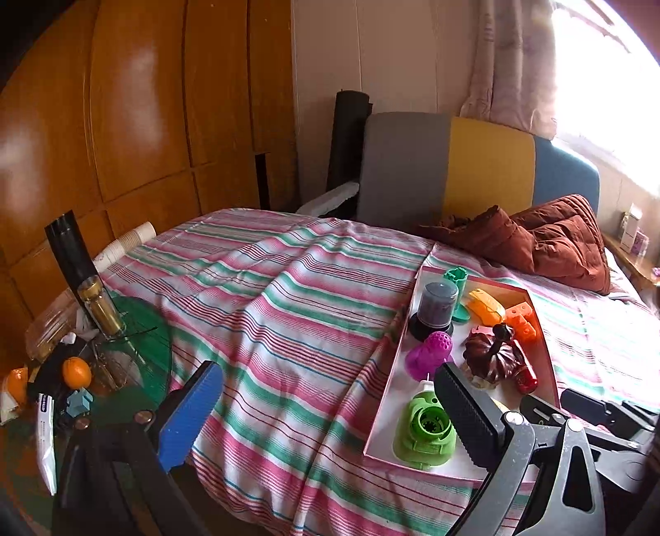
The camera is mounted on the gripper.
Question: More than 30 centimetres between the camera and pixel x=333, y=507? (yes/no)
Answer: No.

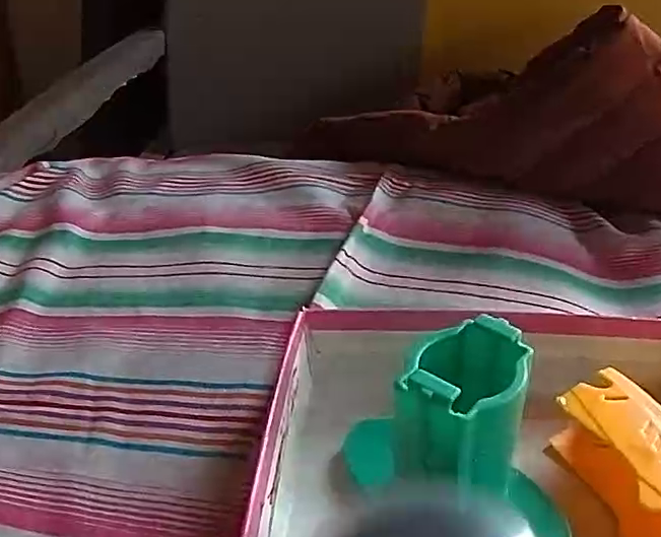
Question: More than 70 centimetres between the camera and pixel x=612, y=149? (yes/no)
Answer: No.

